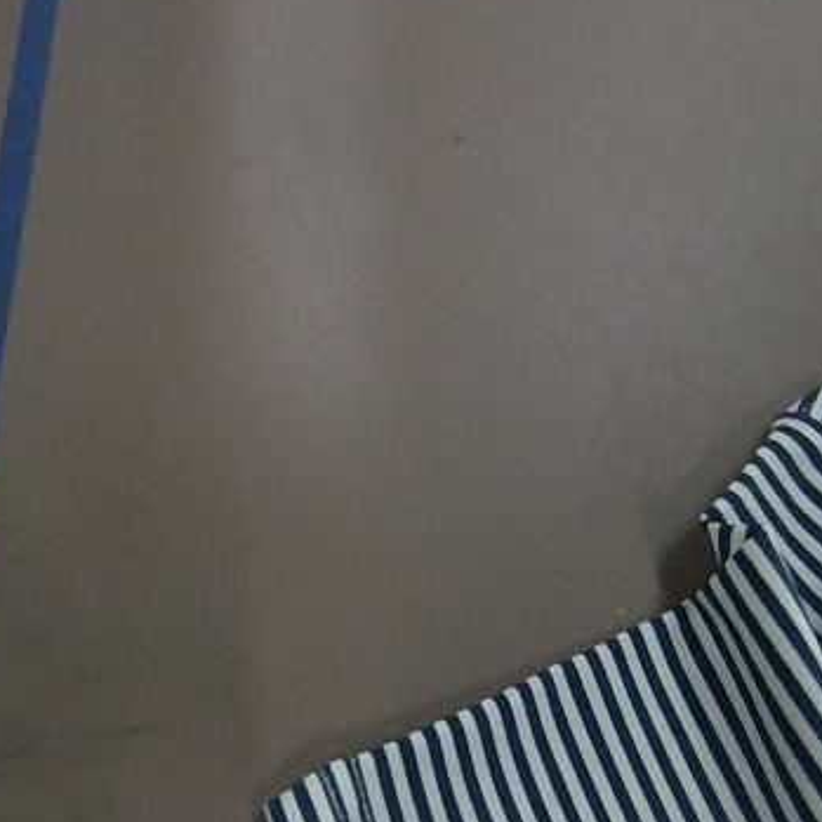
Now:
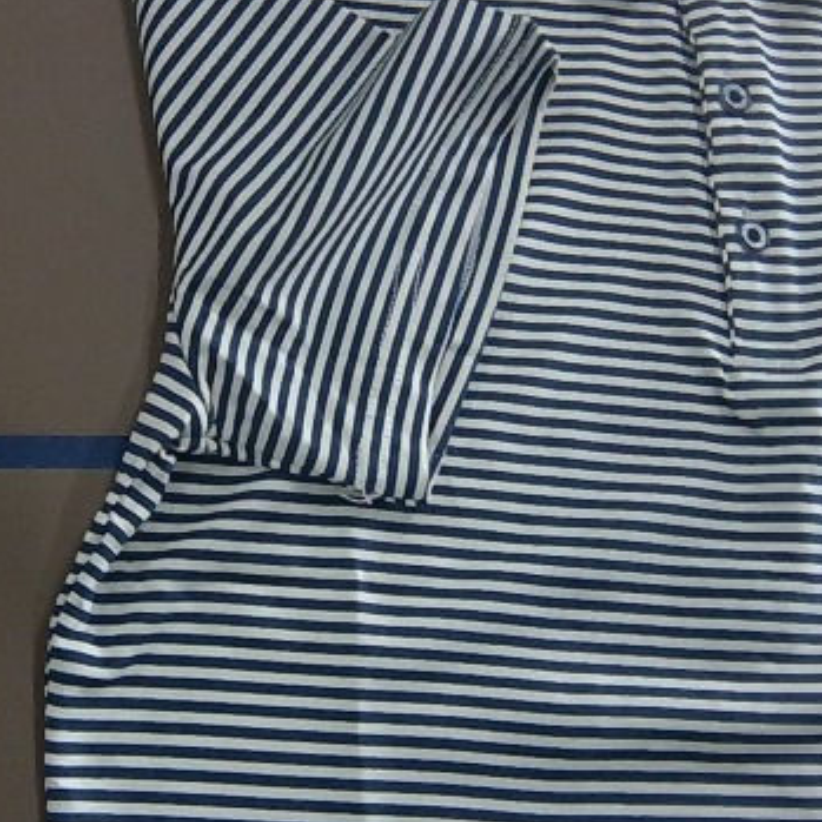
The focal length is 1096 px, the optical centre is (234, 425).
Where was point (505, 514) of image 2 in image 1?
out of view
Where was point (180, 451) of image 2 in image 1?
out of view
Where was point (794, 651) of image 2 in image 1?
out of view
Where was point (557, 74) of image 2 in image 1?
out of view
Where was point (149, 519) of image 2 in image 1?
out of view
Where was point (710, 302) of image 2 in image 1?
out of view
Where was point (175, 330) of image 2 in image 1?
out of view
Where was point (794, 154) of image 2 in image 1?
out of view
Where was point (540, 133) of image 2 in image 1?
out of view
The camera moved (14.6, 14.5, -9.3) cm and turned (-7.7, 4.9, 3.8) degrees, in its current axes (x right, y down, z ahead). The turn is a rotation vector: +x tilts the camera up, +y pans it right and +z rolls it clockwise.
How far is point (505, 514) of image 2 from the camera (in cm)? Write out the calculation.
Same point in image 1: out of view, so can't triangulate
Depth by eye ≈ 32.9 cm
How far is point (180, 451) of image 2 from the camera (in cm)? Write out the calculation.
Same point in image 1: out of view, so can't triangulate
Depth by eye ≈ 32.7 cm
